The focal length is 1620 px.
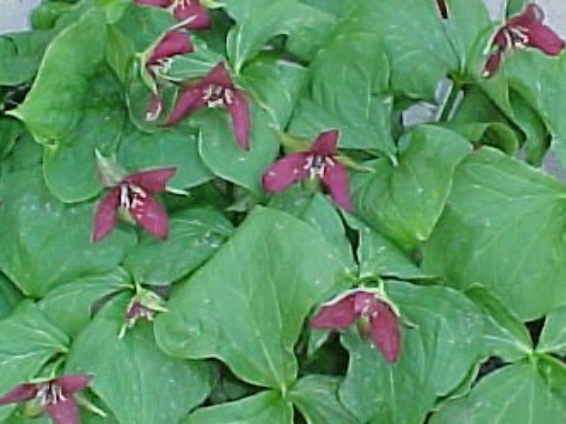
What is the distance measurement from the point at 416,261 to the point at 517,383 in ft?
0.69

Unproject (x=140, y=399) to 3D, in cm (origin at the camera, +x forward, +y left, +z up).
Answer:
(206, 18, -24)

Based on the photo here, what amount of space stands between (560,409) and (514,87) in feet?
1.46

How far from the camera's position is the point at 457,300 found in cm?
206

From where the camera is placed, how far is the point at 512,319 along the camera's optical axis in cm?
211

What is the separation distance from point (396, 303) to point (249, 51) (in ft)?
1.28

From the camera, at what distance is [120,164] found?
6.96 feet

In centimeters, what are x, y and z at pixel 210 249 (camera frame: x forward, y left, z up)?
(212, 10, -5)

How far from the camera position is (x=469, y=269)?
2.09 metres

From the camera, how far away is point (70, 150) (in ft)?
6.97

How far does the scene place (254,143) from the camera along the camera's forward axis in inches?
82.2

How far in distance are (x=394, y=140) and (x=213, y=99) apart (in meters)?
0.35

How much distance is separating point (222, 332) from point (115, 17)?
0.46m

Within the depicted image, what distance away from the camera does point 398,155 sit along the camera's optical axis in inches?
84.6

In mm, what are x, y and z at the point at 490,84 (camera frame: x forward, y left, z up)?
(2195, -281, 174)

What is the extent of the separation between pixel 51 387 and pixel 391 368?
0.43 meters

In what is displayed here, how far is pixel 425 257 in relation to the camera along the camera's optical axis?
6.95 ft

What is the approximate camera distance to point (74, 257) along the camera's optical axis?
6.98 feet
